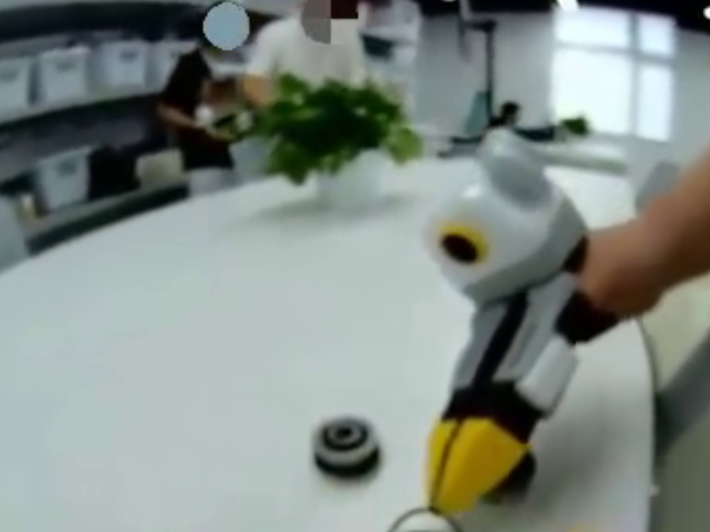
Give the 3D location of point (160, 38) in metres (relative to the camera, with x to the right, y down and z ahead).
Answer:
(-1.226, -1.467, 2.361)

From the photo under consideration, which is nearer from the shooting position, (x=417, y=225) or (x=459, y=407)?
(x=459, y=407)

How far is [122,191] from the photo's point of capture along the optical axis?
2.097 m

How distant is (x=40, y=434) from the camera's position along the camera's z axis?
0.288 m

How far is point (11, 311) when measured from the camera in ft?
1.846

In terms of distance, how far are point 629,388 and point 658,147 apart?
491.5 cm

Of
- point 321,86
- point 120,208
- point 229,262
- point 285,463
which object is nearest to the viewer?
point 285,463

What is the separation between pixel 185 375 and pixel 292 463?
0.513ft

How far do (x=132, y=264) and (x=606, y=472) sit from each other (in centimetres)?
73.7

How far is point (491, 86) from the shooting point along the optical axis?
1999 mm

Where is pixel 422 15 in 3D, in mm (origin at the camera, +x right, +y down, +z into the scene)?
(724, -3062, 4753)

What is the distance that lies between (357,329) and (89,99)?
6.579ft

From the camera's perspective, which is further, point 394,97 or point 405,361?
point 394,97

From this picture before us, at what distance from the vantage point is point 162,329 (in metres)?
0.456

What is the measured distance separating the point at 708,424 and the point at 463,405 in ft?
0.664

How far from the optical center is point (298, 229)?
0.815m

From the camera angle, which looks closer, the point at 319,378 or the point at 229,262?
the point at 319,378

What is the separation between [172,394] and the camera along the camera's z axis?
340mm

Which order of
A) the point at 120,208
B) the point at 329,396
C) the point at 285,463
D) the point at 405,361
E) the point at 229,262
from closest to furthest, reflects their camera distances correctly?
the point at 285,463 < the point at 329,396 < the point at 405,361 < the point at 229,262 < the point at 120,208

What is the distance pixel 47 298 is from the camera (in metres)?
0.594

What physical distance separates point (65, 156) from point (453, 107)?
4.128m

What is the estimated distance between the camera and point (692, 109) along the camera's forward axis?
3.585 meters

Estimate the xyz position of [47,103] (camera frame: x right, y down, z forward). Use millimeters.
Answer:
(-1393, -797, 1581)
